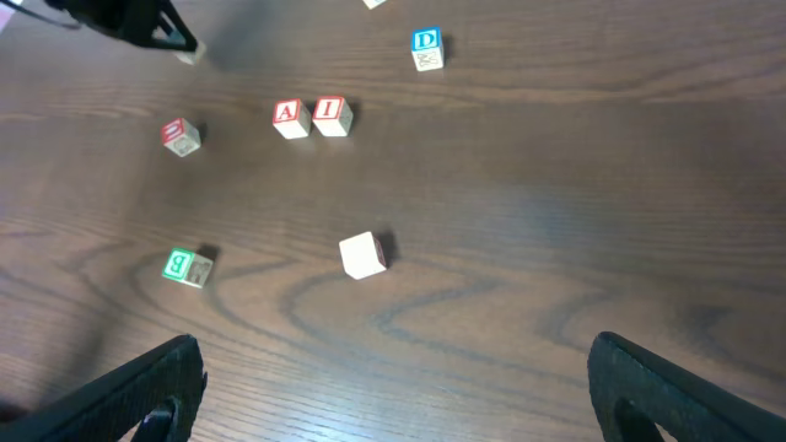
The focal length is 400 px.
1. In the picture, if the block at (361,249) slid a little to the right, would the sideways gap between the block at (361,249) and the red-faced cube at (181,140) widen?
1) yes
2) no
1) yes
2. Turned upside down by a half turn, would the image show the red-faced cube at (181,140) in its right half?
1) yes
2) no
1) yes
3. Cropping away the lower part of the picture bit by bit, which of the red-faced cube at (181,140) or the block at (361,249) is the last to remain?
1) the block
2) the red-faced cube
2) the red-faced cube
